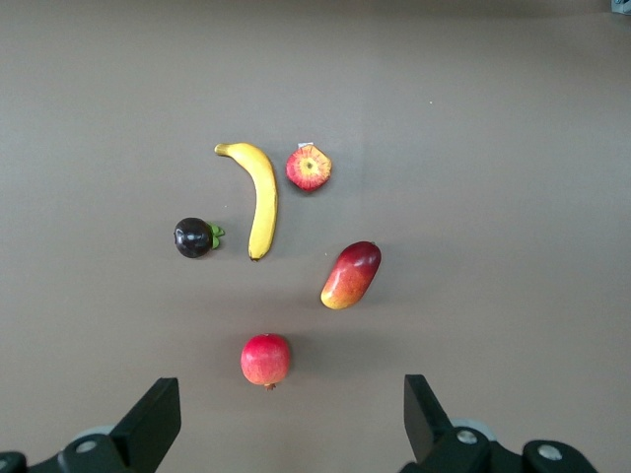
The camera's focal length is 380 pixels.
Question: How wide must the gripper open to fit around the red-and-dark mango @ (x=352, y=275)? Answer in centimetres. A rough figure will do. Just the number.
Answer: 6

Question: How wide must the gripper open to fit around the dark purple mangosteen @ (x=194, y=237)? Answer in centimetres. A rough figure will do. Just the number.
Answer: 7

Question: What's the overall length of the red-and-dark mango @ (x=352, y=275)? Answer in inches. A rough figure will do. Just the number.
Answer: 5

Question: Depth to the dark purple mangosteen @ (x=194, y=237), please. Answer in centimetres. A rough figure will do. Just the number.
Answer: 57

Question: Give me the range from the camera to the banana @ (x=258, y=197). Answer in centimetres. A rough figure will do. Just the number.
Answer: 59

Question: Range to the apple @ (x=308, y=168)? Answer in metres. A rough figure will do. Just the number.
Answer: 0.56

